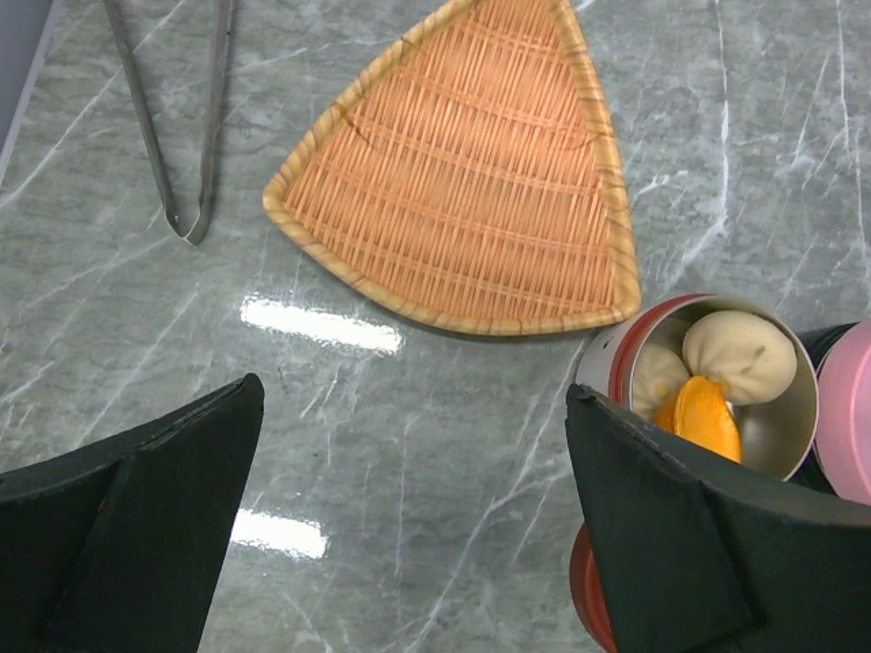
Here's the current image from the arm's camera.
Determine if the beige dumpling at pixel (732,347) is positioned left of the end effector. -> Nope.
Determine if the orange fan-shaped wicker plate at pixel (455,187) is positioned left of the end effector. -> Nope.
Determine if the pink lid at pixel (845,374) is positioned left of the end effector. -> Nope.
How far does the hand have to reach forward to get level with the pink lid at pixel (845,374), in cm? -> ~8.6 centimeters.
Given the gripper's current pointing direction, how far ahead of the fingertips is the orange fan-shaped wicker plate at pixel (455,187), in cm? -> ~21.2 centimeters.
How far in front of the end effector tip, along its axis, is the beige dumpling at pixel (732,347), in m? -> ~0.096 meters.
